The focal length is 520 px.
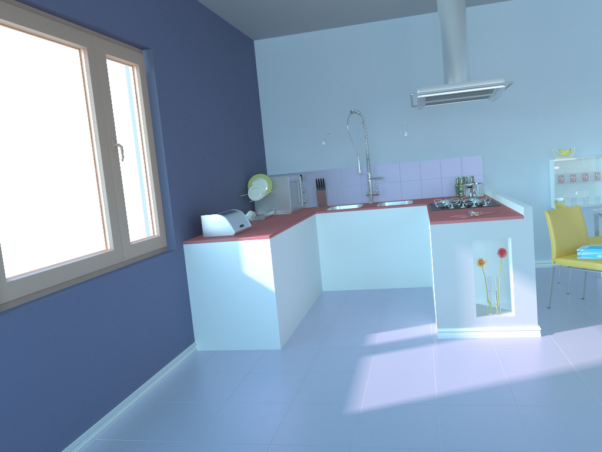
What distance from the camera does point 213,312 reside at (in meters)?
3.48

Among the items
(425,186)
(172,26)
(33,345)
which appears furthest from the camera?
(425,186)

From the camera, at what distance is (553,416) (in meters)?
2.24

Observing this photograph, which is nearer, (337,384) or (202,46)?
(337,384)

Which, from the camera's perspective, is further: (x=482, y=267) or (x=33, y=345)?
(x=482, y=267)

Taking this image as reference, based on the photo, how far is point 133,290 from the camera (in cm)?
284

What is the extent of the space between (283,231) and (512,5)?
123 inches

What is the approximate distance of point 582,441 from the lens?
2.03 m

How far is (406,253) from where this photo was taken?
15.4 ft

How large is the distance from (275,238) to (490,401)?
1.64 meters

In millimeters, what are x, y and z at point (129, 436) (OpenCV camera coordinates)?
(-794, 977, 2417)

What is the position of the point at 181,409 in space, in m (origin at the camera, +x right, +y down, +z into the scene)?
(-0.61, 0.93, 2.66)

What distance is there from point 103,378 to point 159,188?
48.7 inches

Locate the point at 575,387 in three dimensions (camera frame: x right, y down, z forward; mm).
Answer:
(1308, 769, 2486)

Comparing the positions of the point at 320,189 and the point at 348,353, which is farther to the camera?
the point at 320,189

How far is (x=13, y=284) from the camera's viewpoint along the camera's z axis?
6.80ft

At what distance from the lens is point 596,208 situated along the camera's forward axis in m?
4.84

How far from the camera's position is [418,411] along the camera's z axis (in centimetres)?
240

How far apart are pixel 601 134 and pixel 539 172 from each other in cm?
61

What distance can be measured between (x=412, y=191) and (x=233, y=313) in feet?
8.20

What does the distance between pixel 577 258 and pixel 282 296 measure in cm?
201

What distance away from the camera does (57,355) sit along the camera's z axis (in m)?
2.23

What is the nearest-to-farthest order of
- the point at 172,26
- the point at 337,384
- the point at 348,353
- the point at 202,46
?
the point at 337,384 < the point at 348,353 < the point at 172,26 < the point at 202,46
